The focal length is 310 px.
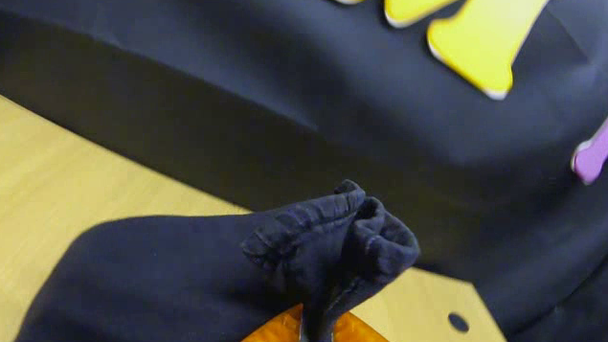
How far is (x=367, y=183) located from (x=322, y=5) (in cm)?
25.5

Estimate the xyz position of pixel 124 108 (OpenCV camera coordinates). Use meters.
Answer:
(-0.224, -0.090, 0.330)

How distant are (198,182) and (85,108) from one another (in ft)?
0.657

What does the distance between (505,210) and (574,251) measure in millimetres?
317

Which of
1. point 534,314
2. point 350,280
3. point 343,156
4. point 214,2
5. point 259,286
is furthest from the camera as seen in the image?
point 534,314

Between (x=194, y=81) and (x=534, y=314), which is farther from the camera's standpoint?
(x=534, y=314)

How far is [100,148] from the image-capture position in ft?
1.255

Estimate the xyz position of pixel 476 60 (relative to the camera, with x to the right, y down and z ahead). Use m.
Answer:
(0.213, -0.161, 0.319)

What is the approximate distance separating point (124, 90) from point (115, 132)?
0.070 metres

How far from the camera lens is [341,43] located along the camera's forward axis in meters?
0.310

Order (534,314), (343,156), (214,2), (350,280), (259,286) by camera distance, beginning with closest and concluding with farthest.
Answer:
(350,280)
(259,286)
(214,2)
(343,156)
(534,314)

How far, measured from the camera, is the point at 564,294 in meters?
0.513

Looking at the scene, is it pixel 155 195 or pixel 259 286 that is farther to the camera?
pixel 155 195

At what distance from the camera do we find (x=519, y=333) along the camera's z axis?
0.564m

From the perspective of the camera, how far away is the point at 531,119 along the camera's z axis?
0.339 m

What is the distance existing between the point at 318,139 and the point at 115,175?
295 millimetres

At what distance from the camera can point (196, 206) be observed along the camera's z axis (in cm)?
40.6

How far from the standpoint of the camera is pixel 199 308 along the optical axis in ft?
0.479

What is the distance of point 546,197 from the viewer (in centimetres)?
42.2

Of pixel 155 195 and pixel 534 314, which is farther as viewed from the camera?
pixel 534 314

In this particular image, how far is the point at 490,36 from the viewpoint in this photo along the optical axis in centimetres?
30.5

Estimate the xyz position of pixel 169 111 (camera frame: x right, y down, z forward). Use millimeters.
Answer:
(-160, -81, 336)

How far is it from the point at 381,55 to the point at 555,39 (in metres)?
0.288
